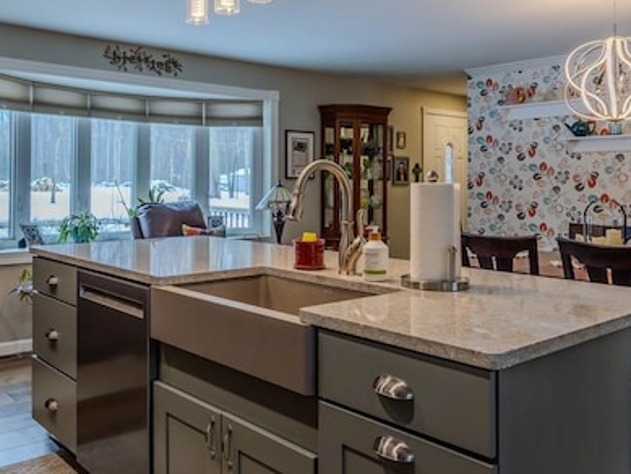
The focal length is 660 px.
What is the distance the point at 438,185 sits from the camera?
1.77 m

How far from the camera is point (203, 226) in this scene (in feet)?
16.8

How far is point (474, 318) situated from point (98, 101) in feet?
15.6

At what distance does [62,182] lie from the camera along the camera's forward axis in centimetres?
535

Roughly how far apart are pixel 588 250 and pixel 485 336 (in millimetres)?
1846

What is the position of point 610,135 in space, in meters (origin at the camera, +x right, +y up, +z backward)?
(2.35, 0.80, -5.45)

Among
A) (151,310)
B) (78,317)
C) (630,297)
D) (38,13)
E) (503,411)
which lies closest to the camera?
(503,411)

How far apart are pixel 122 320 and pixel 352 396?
3.61 ft

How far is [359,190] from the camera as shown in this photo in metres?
6.60

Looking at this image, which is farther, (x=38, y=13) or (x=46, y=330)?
(x=38, y=13)

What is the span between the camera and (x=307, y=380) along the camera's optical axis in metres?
1.49

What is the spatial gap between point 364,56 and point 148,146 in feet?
6.61

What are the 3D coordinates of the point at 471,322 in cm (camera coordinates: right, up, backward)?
(33, -18, -142)

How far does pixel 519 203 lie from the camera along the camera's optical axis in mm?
6067

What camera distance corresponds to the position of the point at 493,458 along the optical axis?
1.17 m

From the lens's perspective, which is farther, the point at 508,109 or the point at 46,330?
the point at 508,109

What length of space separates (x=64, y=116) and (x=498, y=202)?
12.7 ft

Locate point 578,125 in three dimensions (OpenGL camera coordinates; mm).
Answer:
(2160, 908, -5615)

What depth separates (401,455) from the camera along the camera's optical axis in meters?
1.29

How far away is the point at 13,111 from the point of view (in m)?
4.96

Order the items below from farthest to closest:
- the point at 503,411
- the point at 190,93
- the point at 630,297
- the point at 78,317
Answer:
the point at 190,93 > the point at 78,317 > the point at 630,297 > the point at 503,411

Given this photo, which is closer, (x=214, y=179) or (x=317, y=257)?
(x=317, y=257)

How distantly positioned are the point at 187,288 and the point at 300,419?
2.44 feet
